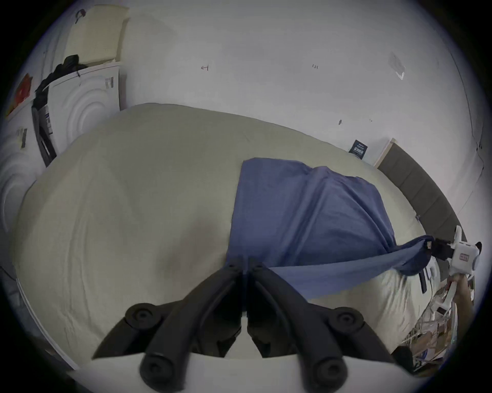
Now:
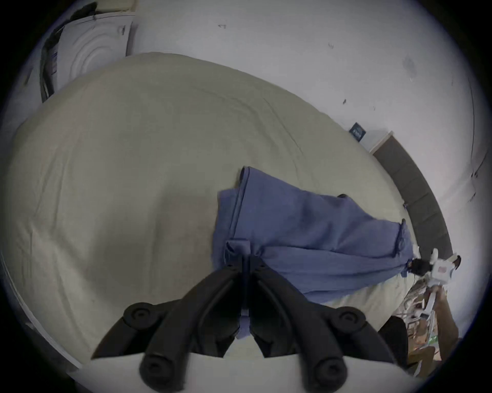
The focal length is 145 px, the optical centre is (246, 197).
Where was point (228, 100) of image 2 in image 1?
[208, 180]
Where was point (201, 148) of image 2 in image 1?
[182, 259]
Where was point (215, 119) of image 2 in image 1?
[193, 218]
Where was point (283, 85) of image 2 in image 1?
[275, 120]
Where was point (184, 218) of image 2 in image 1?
hidden
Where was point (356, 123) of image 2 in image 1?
[356, 141]
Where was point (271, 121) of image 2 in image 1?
[251, 198]
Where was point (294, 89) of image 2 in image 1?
[287, 122]
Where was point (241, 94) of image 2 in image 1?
[223, 163]
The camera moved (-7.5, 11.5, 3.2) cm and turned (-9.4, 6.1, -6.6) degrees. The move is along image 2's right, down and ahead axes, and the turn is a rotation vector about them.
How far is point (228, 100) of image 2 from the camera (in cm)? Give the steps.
In image 1: (208, 180)
Lens distortion: too large to triangulate
Depth ≈ 28.0 cm
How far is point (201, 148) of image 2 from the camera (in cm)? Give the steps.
In image 1: (182, 259)
Lens distortion: too large to triangulate
Depth ≈ 17.1 cm
